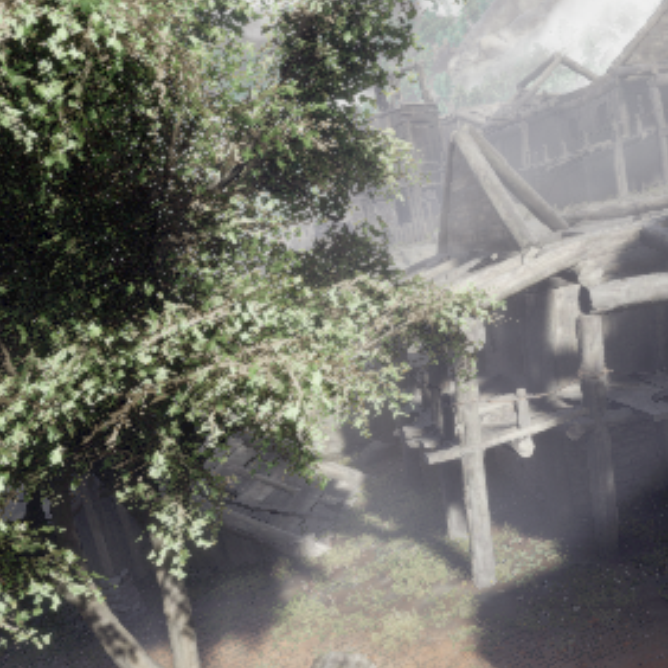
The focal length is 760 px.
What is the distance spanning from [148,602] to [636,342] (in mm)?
12740

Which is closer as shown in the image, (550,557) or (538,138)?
(550,557)

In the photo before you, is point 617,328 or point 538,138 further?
point 538,138

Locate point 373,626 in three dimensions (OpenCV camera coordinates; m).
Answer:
(0.74, 5.58, 13.68)

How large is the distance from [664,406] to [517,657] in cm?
520

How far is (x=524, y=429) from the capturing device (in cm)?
1390

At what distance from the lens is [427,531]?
17281mm

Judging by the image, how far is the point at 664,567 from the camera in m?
13.2

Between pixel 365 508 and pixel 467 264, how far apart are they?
6.99 m

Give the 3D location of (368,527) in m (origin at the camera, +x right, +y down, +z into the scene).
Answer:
(0.87, 4.98, 18.72)

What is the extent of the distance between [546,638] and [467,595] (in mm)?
2329

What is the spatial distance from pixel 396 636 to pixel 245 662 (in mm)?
3031

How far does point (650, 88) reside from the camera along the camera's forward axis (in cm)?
3561

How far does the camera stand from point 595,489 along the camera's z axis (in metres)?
14.0

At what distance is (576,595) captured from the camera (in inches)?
511

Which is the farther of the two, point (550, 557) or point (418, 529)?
point (418, 529)

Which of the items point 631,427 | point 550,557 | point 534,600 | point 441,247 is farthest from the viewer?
point 441,247

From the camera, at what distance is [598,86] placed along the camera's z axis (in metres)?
38.7

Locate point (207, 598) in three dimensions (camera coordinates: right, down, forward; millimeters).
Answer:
(-2994, 6290, 17077)

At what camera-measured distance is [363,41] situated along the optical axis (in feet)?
30.1

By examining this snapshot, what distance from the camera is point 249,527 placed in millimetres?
18237

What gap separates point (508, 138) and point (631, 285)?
112 ft

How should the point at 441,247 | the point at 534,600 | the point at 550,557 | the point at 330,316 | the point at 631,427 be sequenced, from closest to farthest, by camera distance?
the point at 330,316 < the point at 534,600 < the point at 550,557 < the point at 631,427 < the point at 441,247
